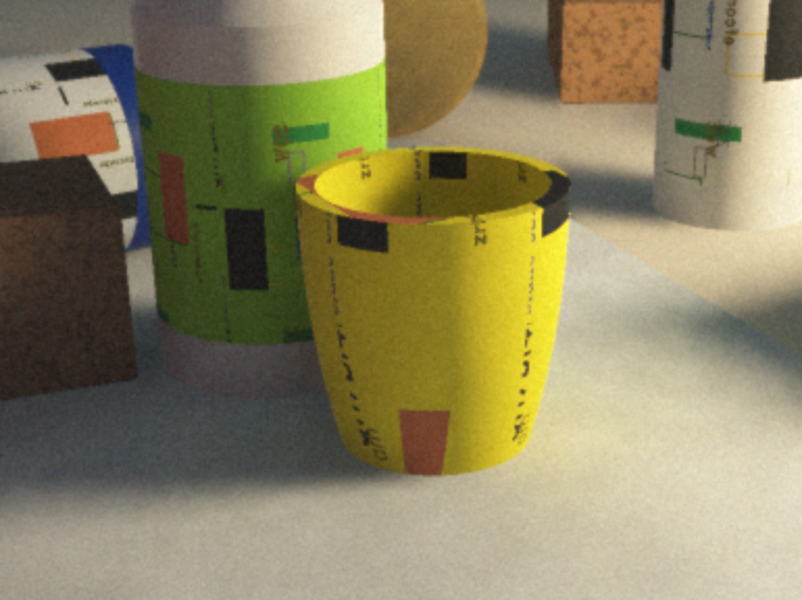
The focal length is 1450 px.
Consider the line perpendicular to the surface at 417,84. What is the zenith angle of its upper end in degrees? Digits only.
90

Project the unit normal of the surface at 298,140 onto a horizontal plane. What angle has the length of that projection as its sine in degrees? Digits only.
90

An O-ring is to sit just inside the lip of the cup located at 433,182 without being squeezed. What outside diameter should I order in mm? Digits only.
53

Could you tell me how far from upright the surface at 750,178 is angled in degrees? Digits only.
0

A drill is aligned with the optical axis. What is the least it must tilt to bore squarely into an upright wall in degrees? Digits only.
21

